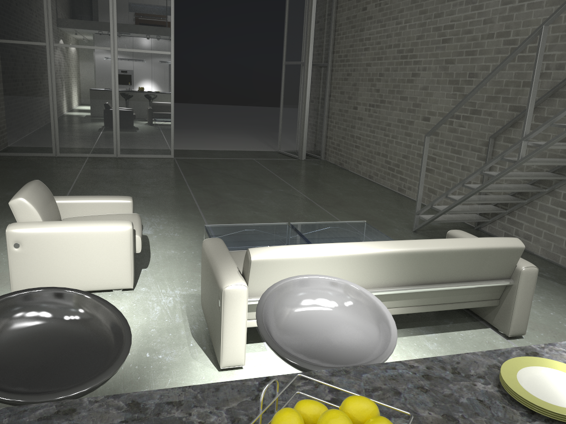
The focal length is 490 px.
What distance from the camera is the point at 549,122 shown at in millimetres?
3813

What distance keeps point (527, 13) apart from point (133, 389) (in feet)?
17.2

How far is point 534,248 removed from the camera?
5177 millimetres

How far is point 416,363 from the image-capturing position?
45.0 inches

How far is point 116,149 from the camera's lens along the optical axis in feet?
31.3

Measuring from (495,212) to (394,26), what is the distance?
3866 mm

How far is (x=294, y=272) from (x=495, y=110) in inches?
161

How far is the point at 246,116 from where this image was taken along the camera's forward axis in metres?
22.6

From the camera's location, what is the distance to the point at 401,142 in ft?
25.3

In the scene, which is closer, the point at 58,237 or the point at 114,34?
the point at 58,237

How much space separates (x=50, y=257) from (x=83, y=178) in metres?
4.40

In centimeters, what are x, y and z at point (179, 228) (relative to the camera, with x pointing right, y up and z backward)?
(-112, -18, -532)

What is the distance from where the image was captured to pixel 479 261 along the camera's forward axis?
310 cm

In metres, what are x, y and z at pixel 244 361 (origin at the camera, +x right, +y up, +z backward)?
(-0.22, -0.84, -2.78)

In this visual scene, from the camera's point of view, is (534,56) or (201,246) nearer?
(201,246)

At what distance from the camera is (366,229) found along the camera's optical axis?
479 cm

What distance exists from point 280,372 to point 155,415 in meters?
1.97

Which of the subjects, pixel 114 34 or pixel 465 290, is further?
pixel 114 34

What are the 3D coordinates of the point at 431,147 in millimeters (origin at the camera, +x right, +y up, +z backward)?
(2093, 910, -6923)

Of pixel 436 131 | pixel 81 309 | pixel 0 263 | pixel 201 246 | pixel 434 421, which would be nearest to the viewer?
pixel 434 421

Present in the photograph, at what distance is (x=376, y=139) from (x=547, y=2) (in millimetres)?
3813

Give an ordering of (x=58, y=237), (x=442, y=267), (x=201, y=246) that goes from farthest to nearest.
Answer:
1. (x=201, y=246)
2. (x=58, y=237)
3. (x=442, y=267)

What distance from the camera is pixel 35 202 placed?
3568mm
